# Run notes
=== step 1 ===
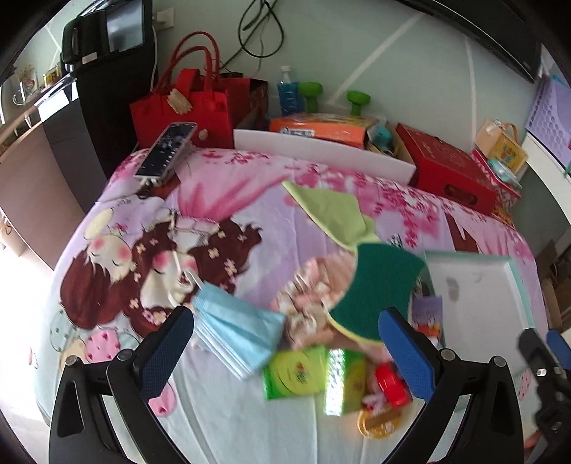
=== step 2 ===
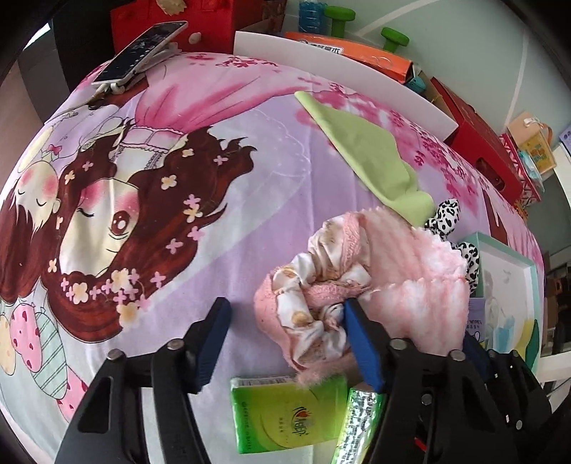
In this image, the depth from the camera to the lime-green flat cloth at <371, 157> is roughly 19.6 centimetres.
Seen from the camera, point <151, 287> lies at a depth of 11.7 centimetres.
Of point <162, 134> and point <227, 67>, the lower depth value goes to point <162, 134>.
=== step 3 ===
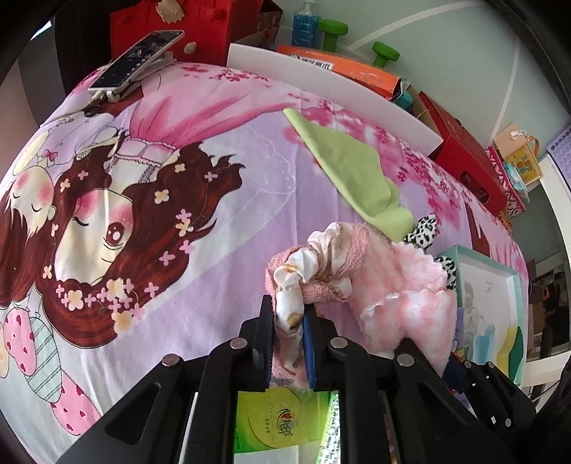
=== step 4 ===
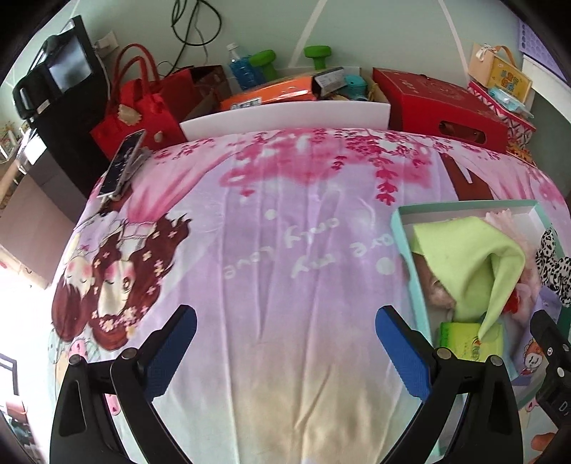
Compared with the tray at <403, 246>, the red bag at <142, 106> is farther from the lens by 16.2 centimetres.
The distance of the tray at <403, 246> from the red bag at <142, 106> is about 55.5 centimetres.
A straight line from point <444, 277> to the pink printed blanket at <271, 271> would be 15.5 centimetres long.
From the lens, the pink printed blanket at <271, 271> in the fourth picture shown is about 20.7 centimetres away.
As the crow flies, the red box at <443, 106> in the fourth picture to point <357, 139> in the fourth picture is 25.2 centimetres.
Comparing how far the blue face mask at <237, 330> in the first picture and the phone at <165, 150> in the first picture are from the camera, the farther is the phone.
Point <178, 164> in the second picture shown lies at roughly 14.8 centimetres from the camera.
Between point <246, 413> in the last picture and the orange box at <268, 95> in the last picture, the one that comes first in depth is point <246, 413> in the last picture.
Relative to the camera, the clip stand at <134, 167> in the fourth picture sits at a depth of 36.3 centimetres.
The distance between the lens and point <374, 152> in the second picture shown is 20.1 centimetres.
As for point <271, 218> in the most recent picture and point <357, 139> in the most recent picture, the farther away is point <357, 139> in the most recent picture.
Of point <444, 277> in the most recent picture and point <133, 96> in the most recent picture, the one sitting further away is point <133, 96> in the most recent picture.
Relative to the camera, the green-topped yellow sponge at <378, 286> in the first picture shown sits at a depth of 18.6 centimetres.
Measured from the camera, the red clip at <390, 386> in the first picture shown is 15.3 centimetres away.
